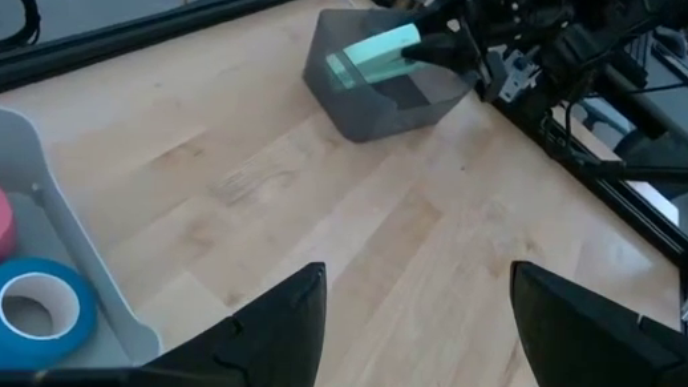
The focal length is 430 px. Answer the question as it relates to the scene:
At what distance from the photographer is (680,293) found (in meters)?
0.61

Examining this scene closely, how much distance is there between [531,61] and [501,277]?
1.224ft

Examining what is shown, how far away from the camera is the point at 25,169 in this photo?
0.993 ft

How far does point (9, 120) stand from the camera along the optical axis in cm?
27.5

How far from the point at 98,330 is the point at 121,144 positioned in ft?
0.53

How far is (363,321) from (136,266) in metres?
0.19

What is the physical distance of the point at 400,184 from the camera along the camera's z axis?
495 mm

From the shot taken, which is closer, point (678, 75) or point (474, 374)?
point (474, 374)

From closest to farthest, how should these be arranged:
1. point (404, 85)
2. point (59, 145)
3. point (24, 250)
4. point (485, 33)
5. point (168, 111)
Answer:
1. point (24, 250)
2. point (59, 145)
3. point (168, 111)
4. point (485, 33)
5. point (404, 85)

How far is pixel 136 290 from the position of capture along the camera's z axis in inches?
12.61

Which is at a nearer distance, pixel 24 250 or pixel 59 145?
pixel 24 250

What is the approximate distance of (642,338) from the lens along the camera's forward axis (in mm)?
62

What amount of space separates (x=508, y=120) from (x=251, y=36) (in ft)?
1.35

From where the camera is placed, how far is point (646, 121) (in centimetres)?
85.4

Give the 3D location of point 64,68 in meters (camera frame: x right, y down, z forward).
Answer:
(-0.244, -0.109, 0.397)

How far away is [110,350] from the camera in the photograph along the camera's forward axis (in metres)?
0.29

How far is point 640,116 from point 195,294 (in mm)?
930

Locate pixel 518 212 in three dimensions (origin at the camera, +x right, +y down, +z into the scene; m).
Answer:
(0.234, 0.025, 0.559)

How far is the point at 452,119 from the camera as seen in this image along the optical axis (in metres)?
0.61

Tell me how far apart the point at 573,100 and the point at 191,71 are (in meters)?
0.54

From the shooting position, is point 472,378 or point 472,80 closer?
point 472,378

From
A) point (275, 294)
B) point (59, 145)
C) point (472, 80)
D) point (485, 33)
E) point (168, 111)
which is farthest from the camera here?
point (472, 80)

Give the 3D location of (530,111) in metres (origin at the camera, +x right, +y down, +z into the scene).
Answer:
(0.300, -0.132, 0.670)
